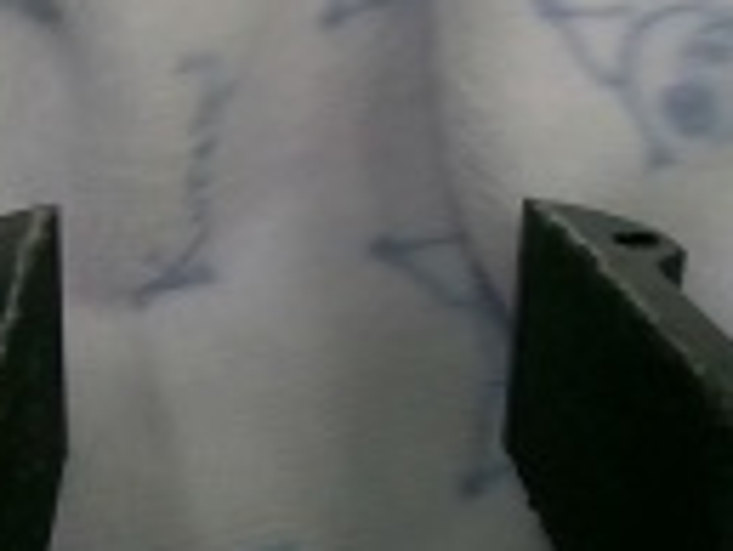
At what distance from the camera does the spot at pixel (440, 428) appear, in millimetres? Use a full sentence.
The z-distance from the camera to the spot at pixel (440, 428) is 112 mm.
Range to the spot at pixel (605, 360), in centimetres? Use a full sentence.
From where the picture was taken, the spot at pixel (605, 360) is about 9.0 cm away.
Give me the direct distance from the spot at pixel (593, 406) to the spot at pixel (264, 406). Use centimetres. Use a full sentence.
The segment joining the spot at pixel (593, 406) and the spot at pixel (264, 406) has a length of 3.5 cm.
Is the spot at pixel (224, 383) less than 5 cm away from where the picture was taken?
No
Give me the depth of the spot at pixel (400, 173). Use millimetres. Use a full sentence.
Measured from the camera, the spot at pixel (400, 173) is 130 mm away.
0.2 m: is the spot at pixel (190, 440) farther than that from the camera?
No
